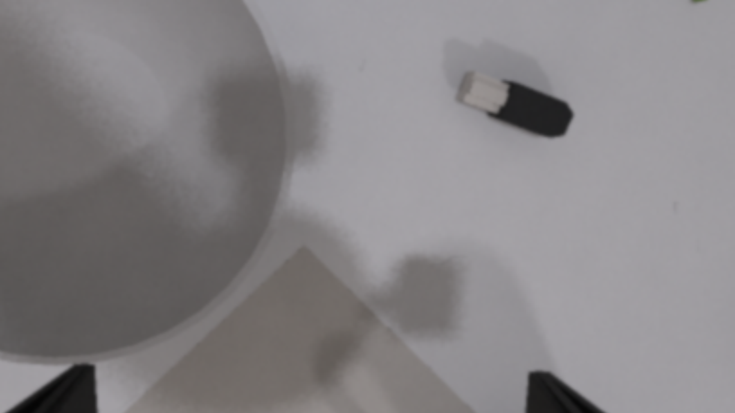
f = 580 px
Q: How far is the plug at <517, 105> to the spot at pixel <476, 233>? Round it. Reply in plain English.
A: As the crow flies, the plug at <517, 105> to the spot at pixel <476, 233> is 0.06 meters.
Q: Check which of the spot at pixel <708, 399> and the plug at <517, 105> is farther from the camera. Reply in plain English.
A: Measured from the camera, the farther of the spot at pixel <708, 399> and the plug at <517, 105> is the spot at pixel <708, 399>.
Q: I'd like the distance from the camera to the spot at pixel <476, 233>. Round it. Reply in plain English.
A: The range from the camera to the spot at pixel <476, 233> is 0.25 meters.
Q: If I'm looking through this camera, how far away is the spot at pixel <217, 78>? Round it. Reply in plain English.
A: The camera sees the spot at pixel <217, 78> at a depth of 0.20 meters.
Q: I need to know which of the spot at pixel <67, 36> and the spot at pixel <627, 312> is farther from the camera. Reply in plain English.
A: As for the spot at pixel <67, 36> and the spot at pixel <627, 312>, the farther away is the spot at pixel <627, 312>.
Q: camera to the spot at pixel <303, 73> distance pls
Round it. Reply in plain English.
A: The camera depth at the spot at pixel <303, 73> is 0.22 meters.
